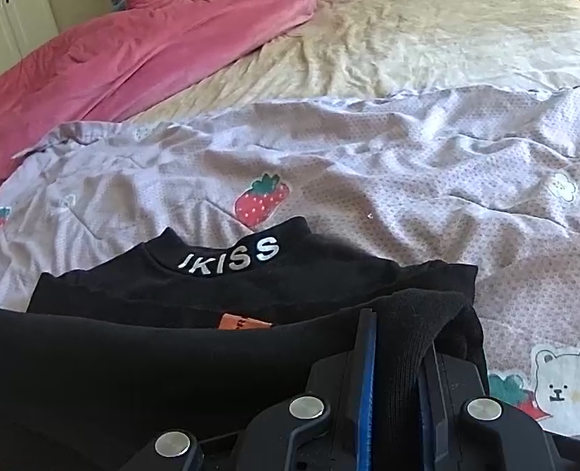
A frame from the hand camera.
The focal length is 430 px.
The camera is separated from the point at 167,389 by 15 centimeters.
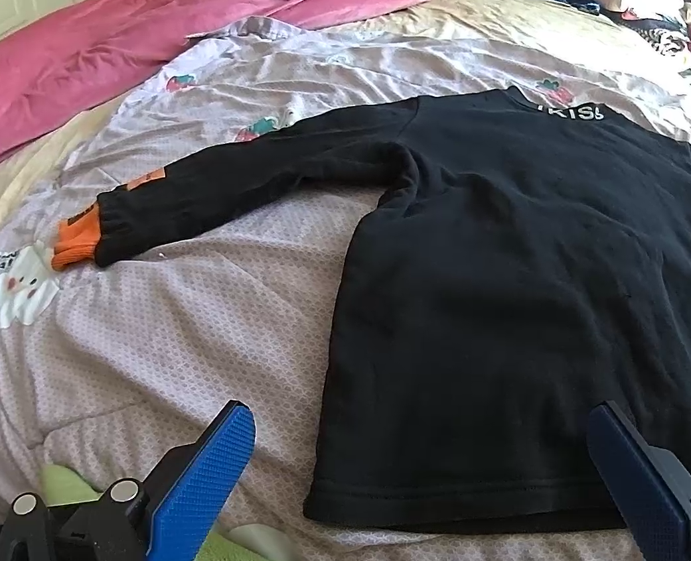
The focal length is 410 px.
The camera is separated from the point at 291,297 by 25 centimeters.
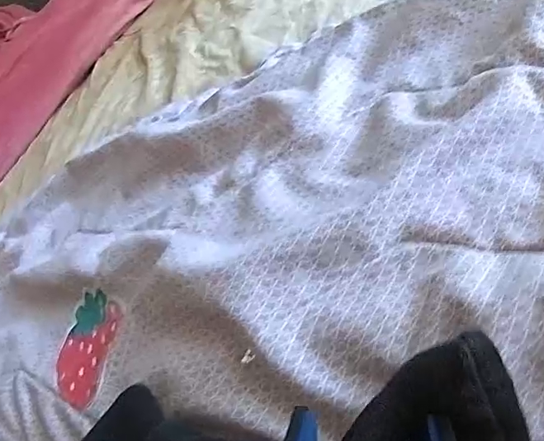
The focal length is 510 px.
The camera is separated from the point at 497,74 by 22 centimeters.
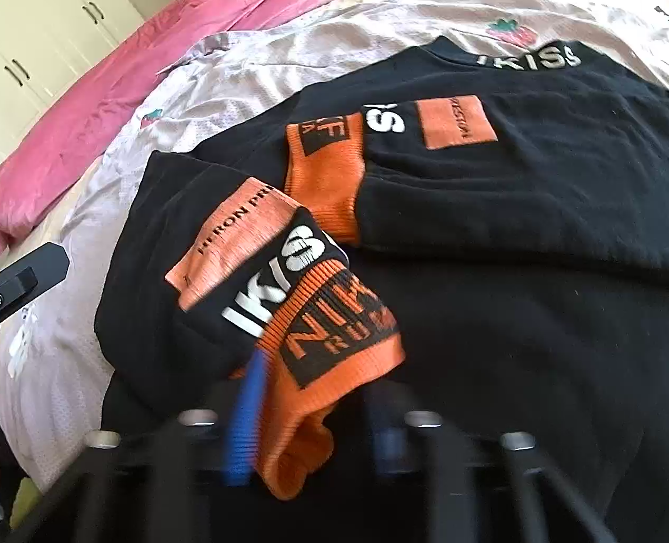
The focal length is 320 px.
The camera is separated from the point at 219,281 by 13 centimeters.
